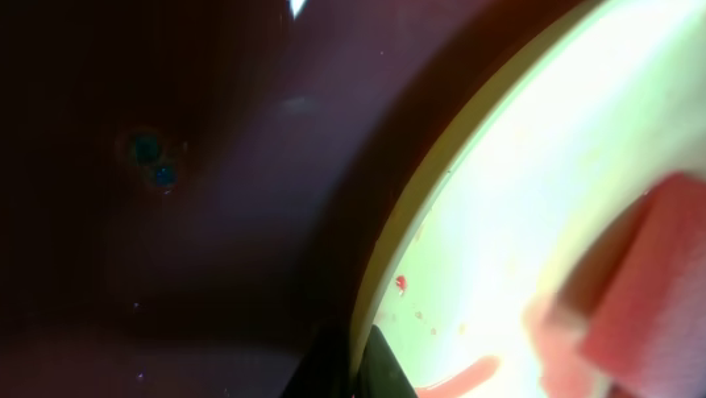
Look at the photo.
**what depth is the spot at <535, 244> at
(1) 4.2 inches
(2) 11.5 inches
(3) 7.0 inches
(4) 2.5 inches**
(1)

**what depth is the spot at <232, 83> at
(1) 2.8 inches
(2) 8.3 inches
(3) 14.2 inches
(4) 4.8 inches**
(1)

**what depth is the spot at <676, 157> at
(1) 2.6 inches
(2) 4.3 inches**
(2)

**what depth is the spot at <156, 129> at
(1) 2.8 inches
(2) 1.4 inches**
(1)

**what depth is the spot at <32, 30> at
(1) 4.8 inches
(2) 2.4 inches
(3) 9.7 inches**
(2)

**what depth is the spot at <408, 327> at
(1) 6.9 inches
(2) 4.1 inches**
(2)

